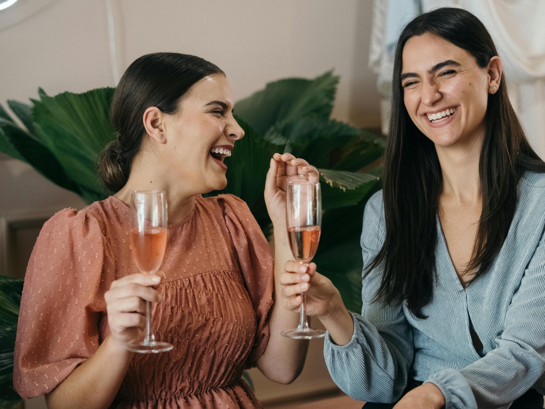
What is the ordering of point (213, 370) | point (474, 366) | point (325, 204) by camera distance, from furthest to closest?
point (325, 204) > point (213, 370) > point (474, 366)

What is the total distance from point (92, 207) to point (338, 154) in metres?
1.23

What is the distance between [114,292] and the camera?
1.08 metres

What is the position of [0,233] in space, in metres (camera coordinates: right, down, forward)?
(-1.12, 0.12, 2.46)

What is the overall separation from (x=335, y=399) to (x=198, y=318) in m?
1.96

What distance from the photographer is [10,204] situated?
248cm

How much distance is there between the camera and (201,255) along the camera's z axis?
155 cm

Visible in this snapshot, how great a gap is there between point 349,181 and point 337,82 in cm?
82

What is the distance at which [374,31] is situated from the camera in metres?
2.81

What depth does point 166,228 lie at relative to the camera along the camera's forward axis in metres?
1.07

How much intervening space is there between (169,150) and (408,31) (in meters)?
0.72

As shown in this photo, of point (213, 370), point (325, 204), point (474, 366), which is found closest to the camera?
point (474, 366)

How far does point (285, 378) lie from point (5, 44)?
1795 mm

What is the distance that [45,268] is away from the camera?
1.33 m

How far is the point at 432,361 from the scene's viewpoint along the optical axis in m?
1.53

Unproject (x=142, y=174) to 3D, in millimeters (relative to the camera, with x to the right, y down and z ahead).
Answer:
(-336, -77, 1535)

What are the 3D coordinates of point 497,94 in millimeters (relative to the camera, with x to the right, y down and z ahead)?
(604, -296, 1577)

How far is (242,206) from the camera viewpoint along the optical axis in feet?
5.73

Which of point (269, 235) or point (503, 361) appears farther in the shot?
point (269, 235)

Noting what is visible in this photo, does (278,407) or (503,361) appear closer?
(503,361)

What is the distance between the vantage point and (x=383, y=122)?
10.2 ft

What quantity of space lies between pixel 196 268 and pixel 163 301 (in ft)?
0.47

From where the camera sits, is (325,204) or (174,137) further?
(325,204)
